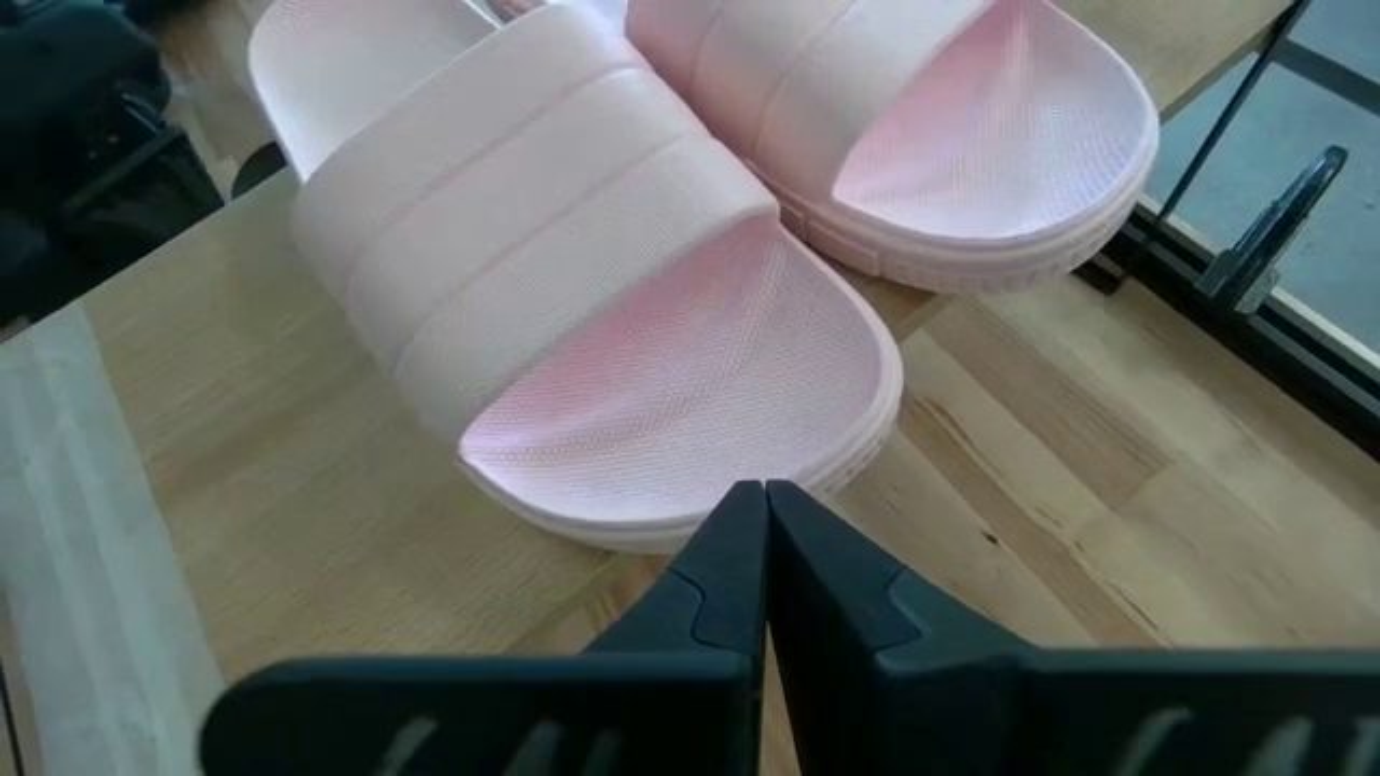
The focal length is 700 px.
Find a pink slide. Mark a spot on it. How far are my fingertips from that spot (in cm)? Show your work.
Where the fingertips would meet: at (771, 506), depth ≈ 10.9 cm
Pink slide: at (663, 373), depth ≈ 16.2 cm
Forward = object depth - fingertip depth = 16.2 - 10.9 = 5.3 cm
Right of the fingertips ≈ -2.0 cm
Down from the fingertips ≈ -2.2 cm
Total distance = √(forward² + right² + down²) = √(5.3² + (-2.0)² + (-2.2)²) = 6.1 cm
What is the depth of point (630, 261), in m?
0.15
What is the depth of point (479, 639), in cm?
17.0
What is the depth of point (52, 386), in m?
0.22
